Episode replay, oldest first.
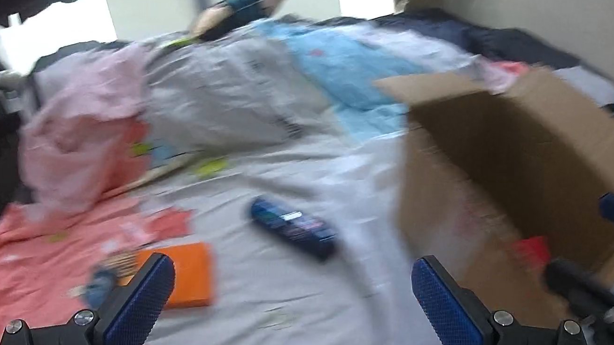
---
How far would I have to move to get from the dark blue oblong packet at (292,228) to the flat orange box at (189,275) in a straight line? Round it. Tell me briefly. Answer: I'd say 14 cm.
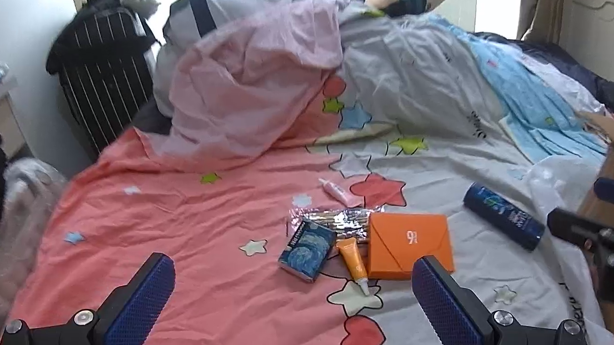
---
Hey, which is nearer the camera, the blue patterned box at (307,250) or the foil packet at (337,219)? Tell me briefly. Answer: Closer: the blue patterned box
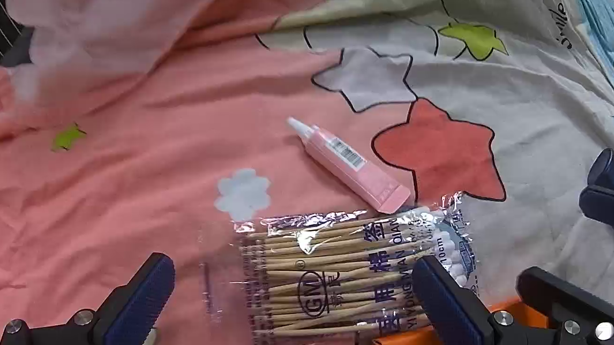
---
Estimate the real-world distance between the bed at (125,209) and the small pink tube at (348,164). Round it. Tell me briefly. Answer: About 12 cm, straight-line.
